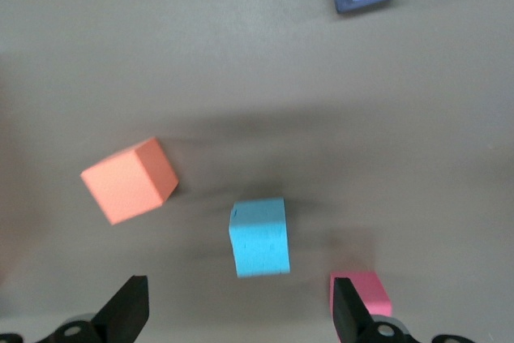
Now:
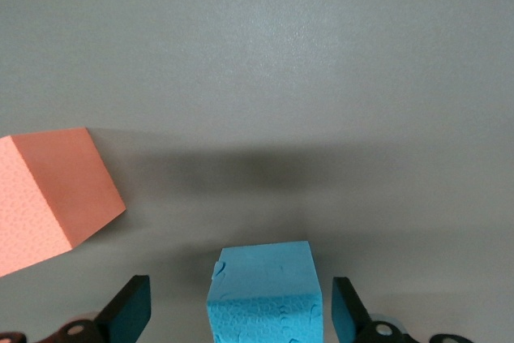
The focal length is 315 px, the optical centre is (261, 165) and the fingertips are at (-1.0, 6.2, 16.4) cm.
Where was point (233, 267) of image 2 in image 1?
[241, 212]
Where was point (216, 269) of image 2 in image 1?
[232, 214]
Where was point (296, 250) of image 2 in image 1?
[275, 203]
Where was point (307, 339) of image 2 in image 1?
[279, 246]
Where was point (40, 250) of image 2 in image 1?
[148, 204]
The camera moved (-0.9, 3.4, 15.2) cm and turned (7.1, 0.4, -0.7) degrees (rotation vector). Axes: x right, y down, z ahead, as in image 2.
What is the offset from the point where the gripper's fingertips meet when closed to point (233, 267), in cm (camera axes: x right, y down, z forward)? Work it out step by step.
In image 1: (241, 212)
Lens distortion: small
Without the rotation = (241, 212) rotated by (-7.1, -0.4, 0.7) degrees = (237, 253)
Shift in y = 253 − 267 = -14 px
Pixels from centre = 253 − 165 = 88 px
Depth = (focal length × move down − pixels from centre × move ahead) / shift = (315 × 3.4 − 88 × 15.2) / (-14) = (1071 − 1337.6) / (-14) = -266.6 / (-14) = 19.0 cm
Right of the camera = (x − centre x) × depth / focal length = (233 − 261) × 19.0 / 315 = -1.7 cm
Down from the camera = (y − centre y) × depth / focal length = (267 − 165) × 19.0 / 315 = 6.2 cm
Offset = (right, down, depth) − fingertips = (-1.7, 6.2, 19.0) − (-1.0, 6.2, 16.4) = (-0.7, 0.0, 2.6) cm
Between the fingers? no
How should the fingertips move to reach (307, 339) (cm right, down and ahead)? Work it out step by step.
In image 1: (279, 246)
Lens distortion: small
Without the rotation = (279, 246) rotated by (-7.1, -0.4, 0.7) degrees = (276, 289)
Shift in y = 289 − 339 = -50 px
Pixels from centre = 289 − 165 = 124 px
Depth = (focal length × move down − pixels from centre × move ahead) / shift = (315 × 3.4 − 124 × 15.2) / (-50) = (1071 − 1884.8) / (-50) = -813.8 / (-50) = 16.3 cm
Right of the camera = (x − centre x) × depth / focal length = (307 − 261) × 16.3 / 315 = 2.4 cm
Down from the camera = (y − centre y) × depth / focal length = (339 − 165) × 16.3 / 315 = 9.0 cm
Offset = (right, down, depth) − fingertips = (2.4, 9.0, 16.3) − (-1.0, 6.2, 16.4) = (3.4, 2.8, -0.1) cm
Between the fingers? no
